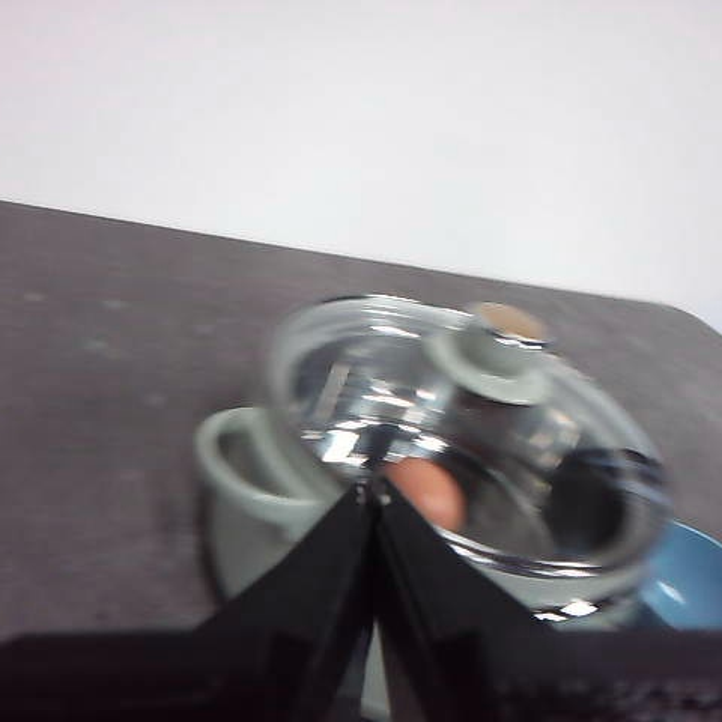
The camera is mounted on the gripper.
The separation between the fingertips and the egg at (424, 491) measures 29.2 cm.
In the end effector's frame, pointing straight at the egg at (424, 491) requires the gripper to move down.
